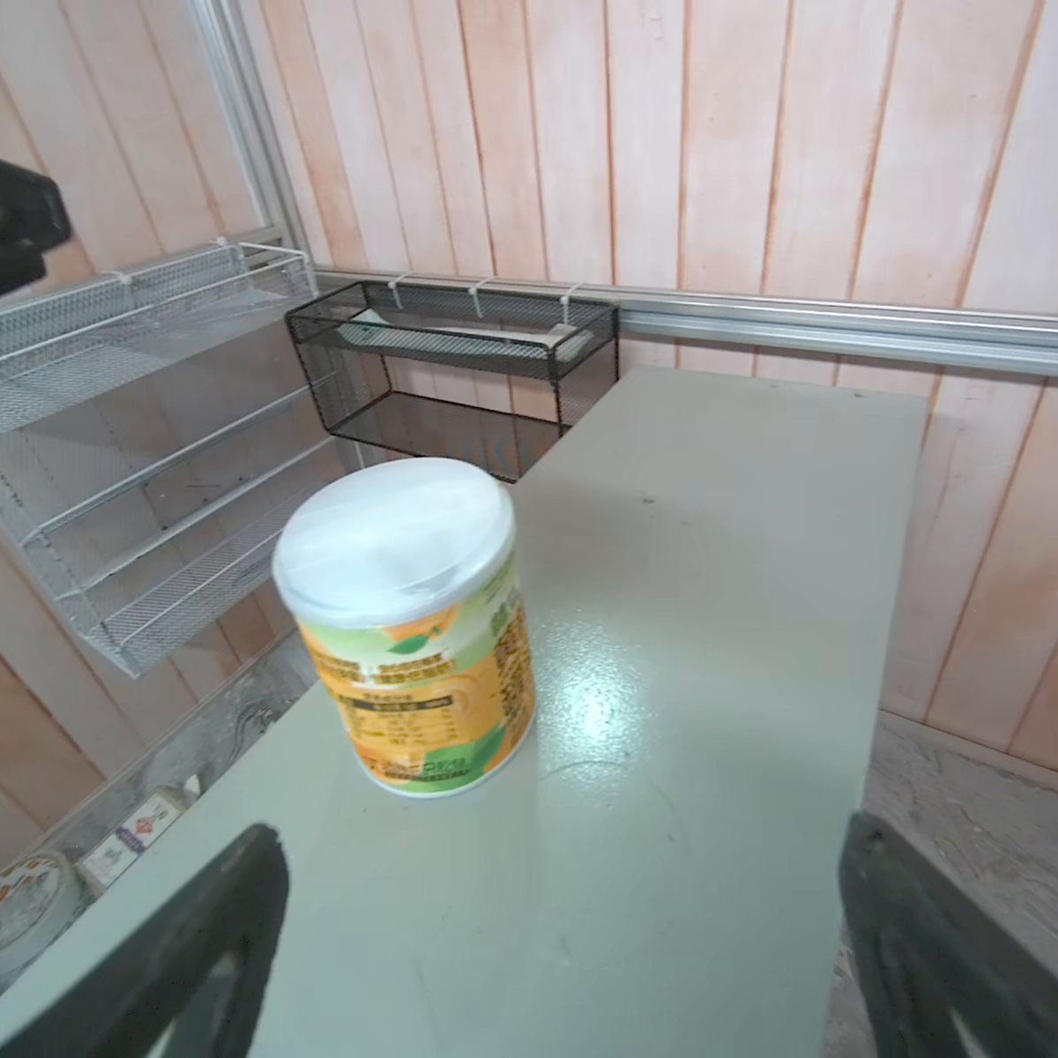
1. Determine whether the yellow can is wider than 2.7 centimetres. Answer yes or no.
yes
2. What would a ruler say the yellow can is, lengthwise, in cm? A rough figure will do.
about 11 centimetres
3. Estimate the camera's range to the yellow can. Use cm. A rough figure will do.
about 17 centimetres
